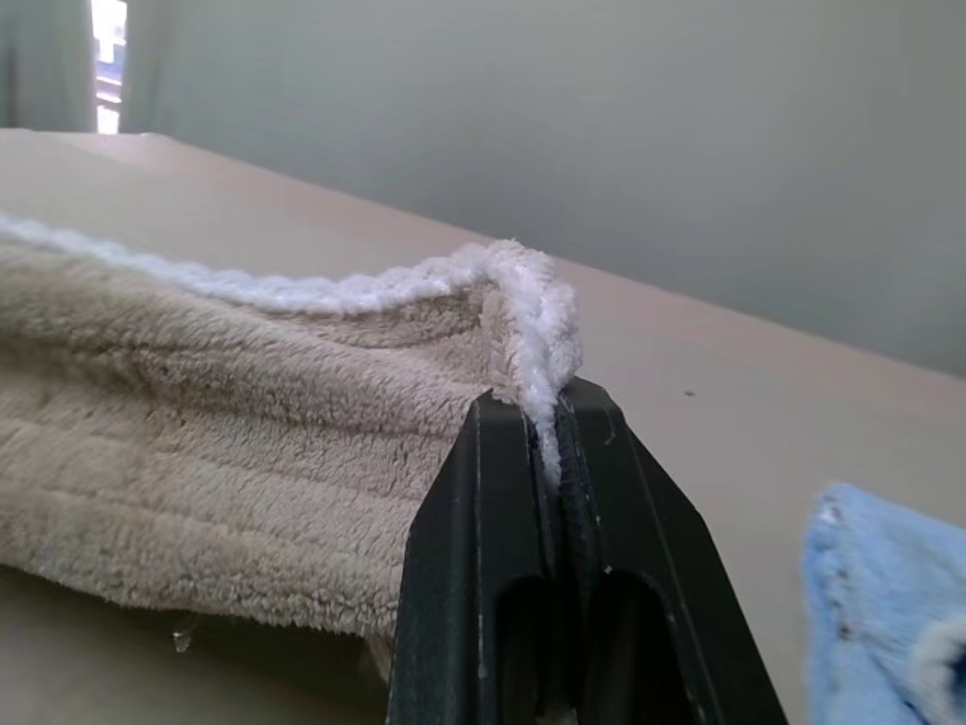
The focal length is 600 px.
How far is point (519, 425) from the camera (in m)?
0.078
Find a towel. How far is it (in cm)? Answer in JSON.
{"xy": [227, 441], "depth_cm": 10.6}
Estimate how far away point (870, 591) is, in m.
0.195
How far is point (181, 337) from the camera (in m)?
0.105
